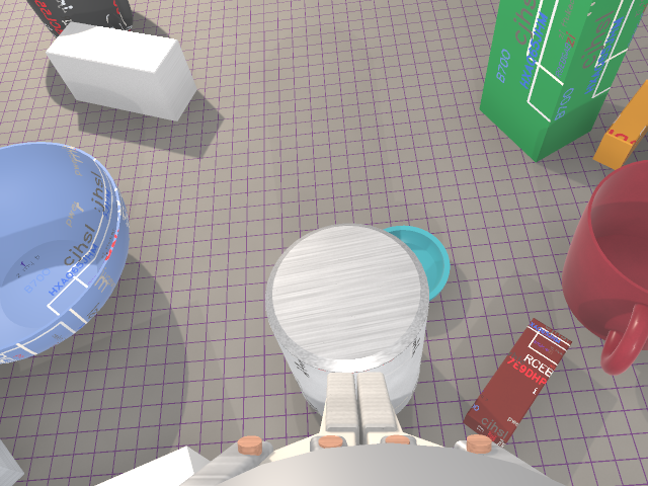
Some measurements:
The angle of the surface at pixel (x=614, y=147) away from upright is 0°.
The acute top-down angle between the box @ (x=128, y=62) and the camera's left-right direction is 20°.
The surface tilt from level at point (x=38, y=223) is 37°.
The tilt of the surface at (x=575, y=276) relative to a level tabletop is 86°.
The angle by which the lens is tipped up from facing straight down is 31°.
